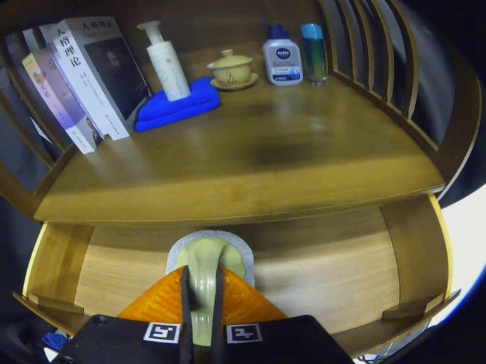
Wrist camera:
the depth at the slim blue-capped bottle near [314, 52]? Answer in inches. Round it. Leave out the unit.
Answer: 10
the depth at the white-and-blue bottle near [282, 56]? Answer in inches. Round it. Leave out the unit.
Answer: 11
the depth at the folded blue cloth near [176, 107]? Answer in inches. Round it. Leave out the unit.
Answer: 11
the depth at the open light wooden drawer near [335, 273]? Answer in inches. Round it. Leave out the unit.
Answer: 8
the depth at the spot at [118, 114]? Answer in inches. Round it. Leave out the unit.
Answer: 10
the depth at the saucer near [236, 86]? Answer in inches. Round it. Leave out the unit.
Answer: 12
